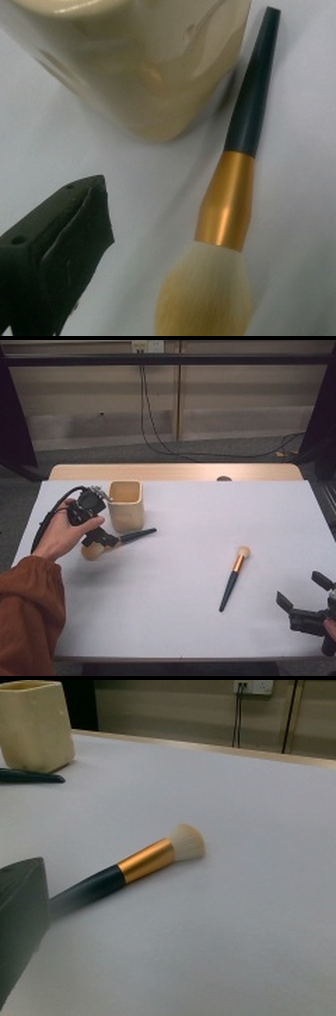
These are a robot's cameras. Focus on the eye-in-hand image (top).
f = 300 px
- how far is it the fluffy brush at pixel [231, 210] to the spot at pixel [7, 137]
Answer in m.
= 0.130
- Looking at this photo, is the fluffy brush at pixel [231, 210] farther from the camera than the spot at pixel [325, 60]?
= no
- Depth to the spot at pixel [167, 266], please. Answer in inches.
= 6.2
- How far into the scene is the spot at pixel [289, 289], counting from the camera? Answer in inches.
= 5.8
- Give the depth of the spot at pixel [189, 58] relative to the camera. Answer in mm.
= 105
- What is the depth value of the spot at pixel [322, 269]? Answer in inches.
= 5.8
